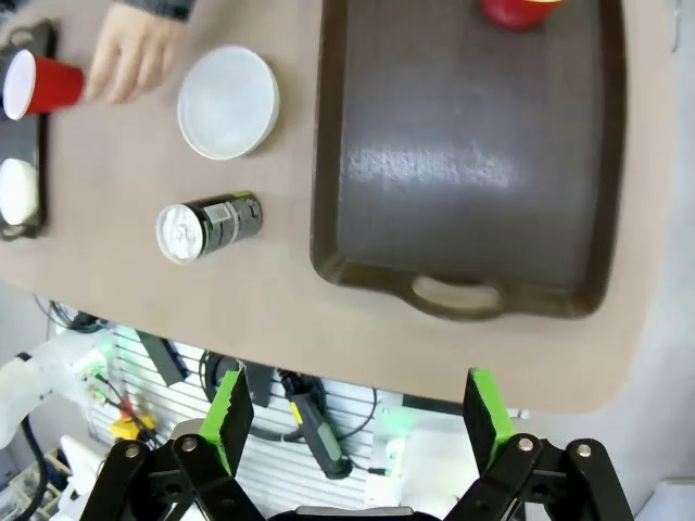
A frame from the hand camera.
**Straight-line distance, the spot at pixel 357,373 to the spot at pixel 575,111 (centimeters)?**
35.7 centimeters

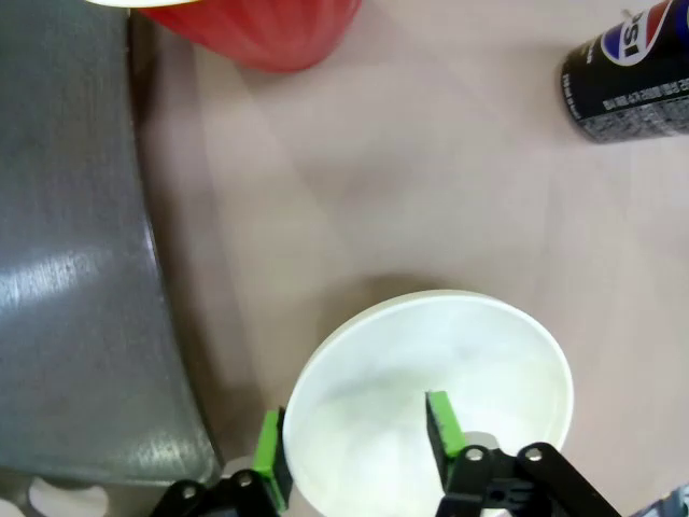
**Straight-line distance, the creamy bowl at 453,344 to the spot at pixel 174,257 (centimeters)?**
12.6 centimeters

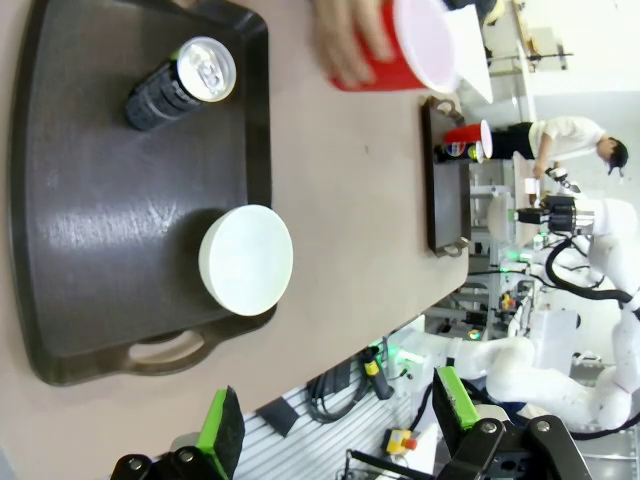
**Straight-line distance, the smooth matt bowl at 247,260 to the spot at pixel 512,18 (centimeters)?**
395.2 centimeters

